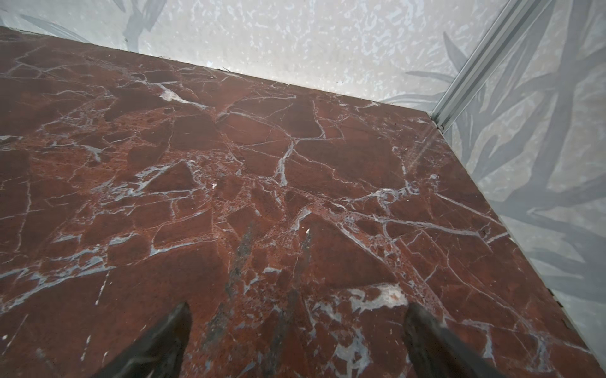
Fingertips to the marble at (293, 208): how far? (Unit: cm) 12.5
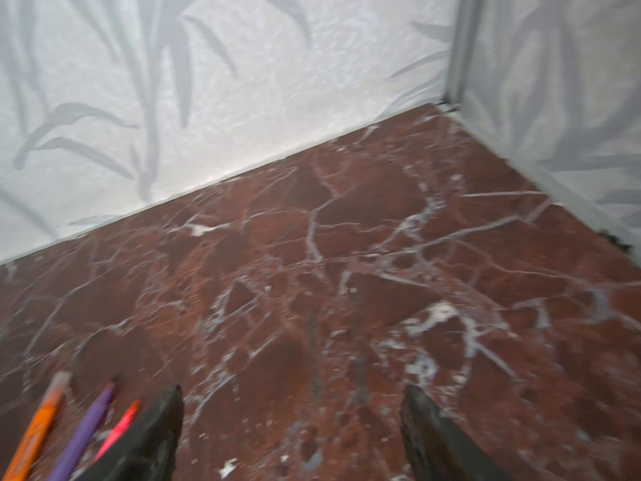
Fingertips to the purple pen: how far? (Unit: cm) 29.8
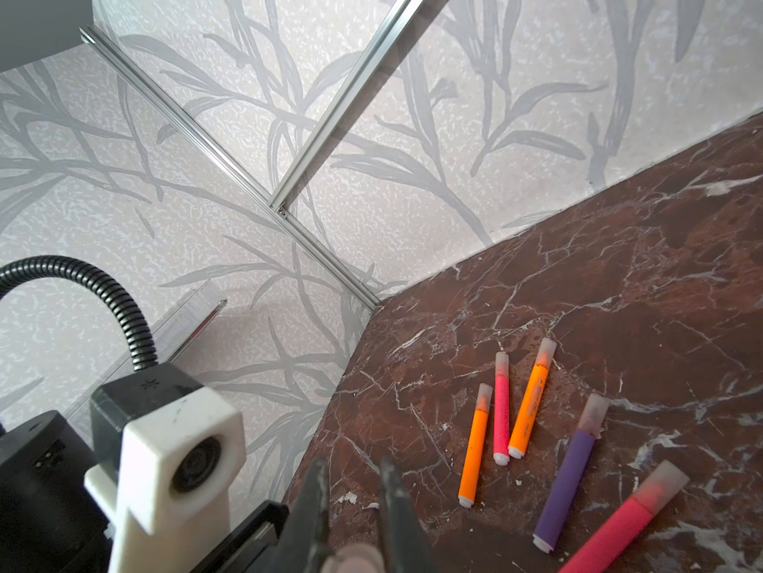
Fingertips to the marble at (666, 279): how far? (Unit: cm) 40.4
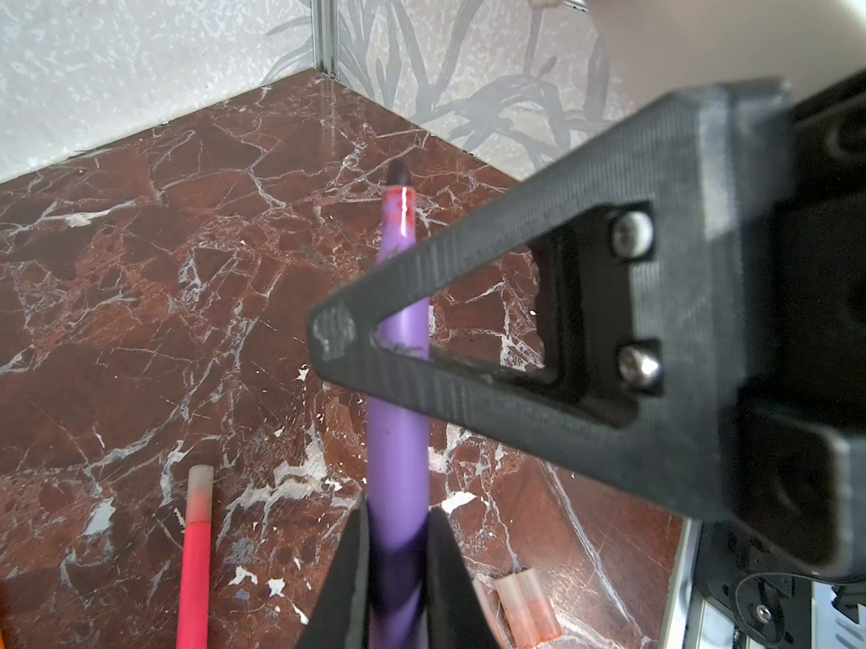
Fingertips to the pink pen at (188, 591): how far? (Unit: cm) 19.9
